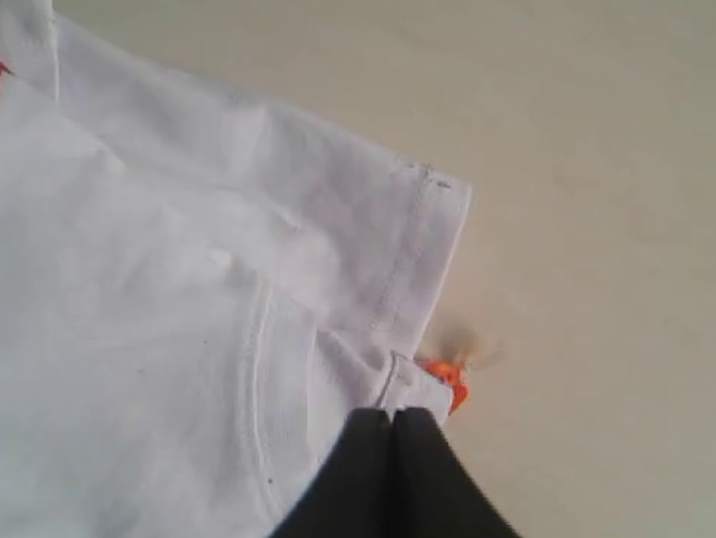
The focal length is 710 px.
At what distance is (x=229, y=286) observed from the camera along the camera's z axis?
270 millimetres

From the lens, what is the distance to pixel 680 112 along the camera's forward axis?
13.05 inches

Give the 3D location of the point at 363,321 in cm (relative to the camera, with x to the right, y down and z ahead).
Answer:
(0.2, 2.0, 27.6)

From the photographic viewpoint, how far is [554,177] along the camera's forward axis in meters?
0.310

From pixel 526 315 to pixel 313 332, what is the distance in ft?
0.287

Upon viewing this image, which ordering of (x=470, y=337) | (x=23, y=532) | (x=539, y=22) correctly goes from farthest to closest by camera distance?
1. (x=539, y=22)
2. (x=470, y=337)
3. (x=23, y=532)

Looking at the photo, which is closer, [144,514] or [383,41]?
[144,514]

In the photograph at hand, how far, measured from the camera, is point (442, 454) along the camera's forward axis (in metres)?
0.098

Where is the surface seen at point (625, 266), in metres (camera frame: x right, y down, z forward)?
(0.115, -0.001, 0.303)

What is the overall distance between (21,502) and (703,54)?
347 mm

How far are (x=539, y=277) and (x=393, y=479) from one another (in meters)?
0.213

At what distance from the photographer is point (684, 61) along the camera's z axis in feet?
1.118

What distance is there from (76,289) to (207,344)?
0.050 m

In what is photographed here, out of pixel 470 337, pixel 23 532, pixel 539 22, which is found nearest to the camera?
pixel 23 532

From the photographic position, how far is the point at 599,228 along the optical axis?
1.006ft

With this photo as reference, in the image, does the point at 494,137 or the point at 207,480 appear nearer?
the point at 207,480

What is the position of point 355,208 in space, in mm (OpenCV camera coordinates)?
(-1, -25, 289)

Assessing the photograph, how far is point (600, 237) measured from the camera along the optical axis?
1.002ft

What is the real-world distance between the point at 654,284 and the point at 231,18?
8.35 inches

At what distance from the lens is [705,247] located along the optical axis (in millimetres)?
313

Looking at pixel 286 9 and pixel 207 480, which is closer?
pixel 207 480

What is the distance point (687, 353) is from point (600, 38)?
0.498 ft

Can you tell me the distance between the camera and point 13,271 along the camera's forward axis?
25.4cm
